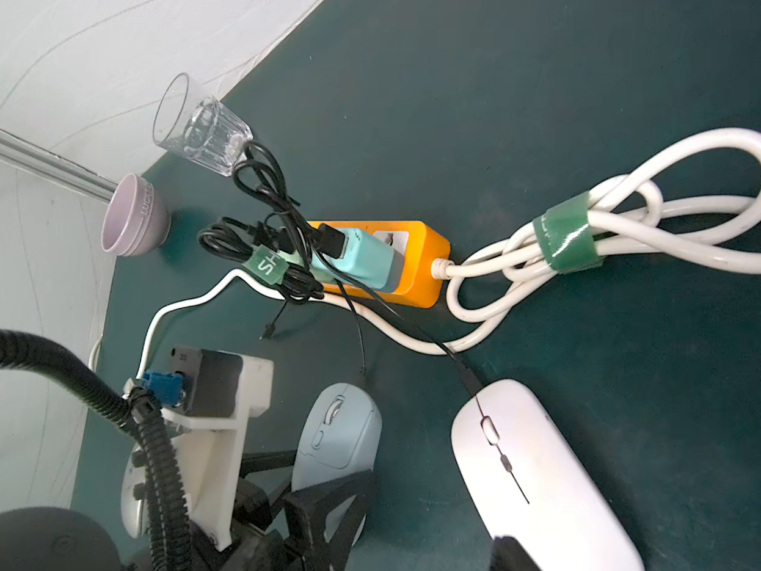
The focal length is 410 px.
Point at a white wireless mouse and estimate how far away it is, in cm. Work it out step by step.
Pixel: (539, 501)
Edges: (499, 536), (589, 476)
Size in pixels = sqrt((589 - 499)**2 + (536 - 476)**2) = 108 px
True size ~ 5.2 cm
Depth = focal length * true size / size in pixels = 410 * 5.2 / 108 = 19.7 cm
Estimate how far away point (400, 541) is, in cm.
26.8
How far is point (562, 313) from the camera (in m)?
0.237
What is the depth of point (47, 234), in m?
0.727
